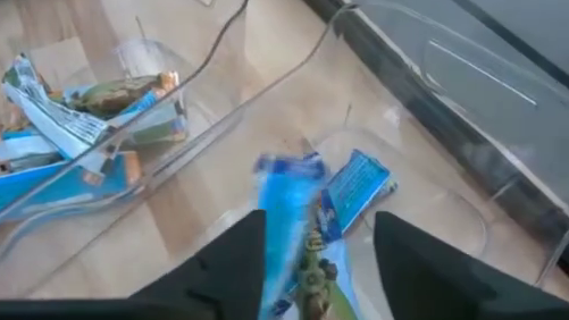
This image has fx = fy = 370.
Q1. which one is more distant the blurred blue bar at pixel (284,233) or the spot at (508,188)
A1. the spot at (508,188)

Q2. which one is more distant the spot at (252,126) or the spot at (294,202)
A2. the spot at (252,126)

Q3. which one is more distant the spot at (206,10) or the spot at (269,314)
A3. the spot at (206,10)

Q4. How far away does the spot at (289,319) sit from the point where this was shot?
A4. 22.9 cm

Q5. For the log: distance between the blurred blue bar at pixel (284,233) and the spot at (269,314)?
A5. 5.0 cm

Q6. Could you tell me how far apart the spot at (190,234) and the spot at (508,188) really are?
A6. 23.8 cm

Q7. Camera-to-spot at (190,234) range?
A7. 25.7 cm

